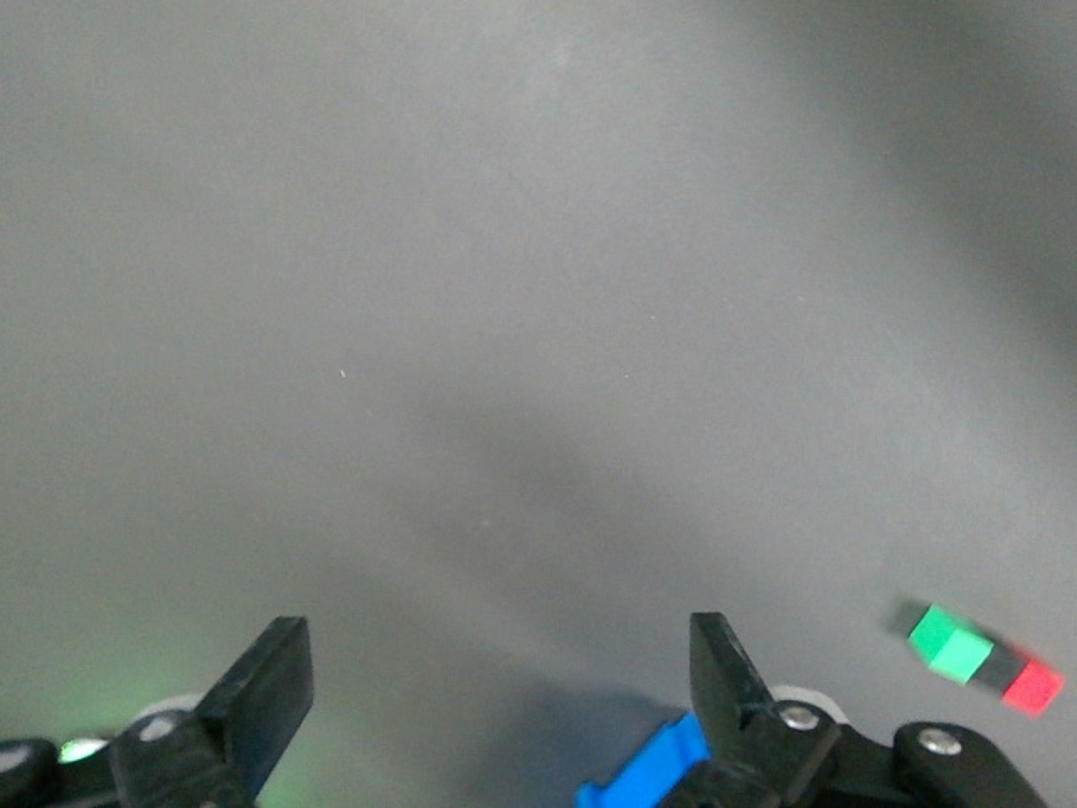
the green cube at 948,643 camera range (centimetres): 52.2
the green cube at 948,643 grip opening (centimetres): 5.7
